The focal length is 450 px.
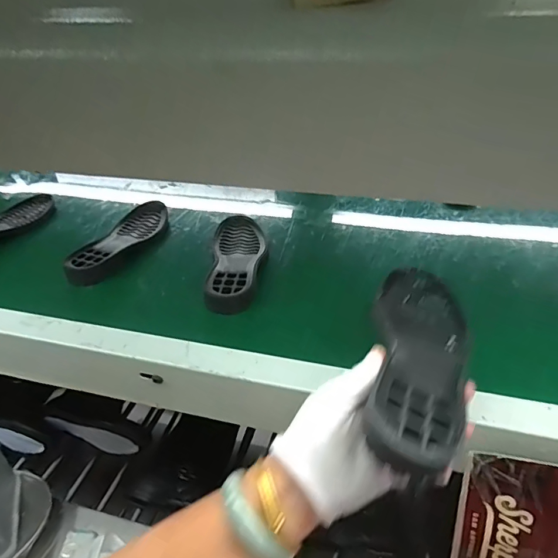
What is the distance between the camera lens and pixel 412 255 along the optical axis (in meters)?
0.66

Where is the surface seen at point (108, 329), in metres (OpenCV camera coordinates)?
(-0.201, 0.060, 0.533)

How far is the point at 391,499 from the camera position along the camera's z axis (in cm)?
66.5

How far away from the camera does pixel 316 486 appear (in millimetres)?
307

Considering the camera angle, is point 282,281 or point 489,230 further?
point 489,230

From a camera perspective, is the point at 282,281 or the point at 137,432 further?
the point at 137,432

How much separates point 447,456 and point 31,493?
691 millimetres

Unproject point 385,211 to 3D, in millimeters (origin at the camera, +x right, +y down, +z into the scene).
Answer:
(182, -114, 771)

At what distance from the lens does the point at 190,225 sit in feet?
2.48

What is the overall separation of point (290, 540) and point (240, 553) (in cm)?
3.6

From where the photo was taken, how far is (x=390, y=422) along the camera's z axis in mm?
287

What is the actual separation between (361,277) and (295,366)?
0.20m

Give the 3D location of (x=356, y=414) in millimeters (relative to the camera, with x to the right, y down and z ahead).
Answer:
(55, 96, 322)

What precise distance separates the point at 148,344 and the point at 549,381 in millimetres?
428

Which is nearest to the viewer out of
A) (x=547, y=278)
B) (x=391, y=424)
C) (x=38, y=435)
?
(x=391, y=424)

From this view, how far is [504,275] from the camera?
23.48 inches

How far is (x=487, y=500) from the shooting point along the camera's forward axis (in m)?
0.42

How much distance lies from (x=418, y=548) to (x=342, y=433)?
458 mm

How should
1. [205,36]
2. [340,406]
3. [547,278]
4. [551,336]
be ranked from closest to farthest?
[340,406] < [551,336] < [547,278] < [205,36]

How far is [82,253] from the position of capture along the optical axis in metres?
0.64

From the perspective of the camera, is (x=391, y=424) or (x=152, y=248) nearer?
(x=391, y=424)

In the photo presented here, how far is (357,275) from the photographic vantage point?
62.2 centimetres

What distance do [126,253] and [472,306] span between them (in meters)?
0.48
